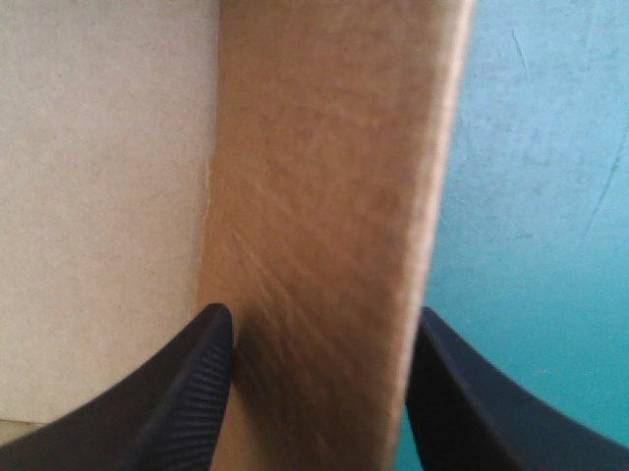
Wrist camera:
what is distance of the point at (530,62) to the camera

Close to 0.159 meters.

What is the depth value of the point at (623,312)?

Looks like 0.180 meters.

Which one is closer to the lens, the point at (494,371) or the point at (607,66), in this image?

Pretty sure it's the point at (494,371).

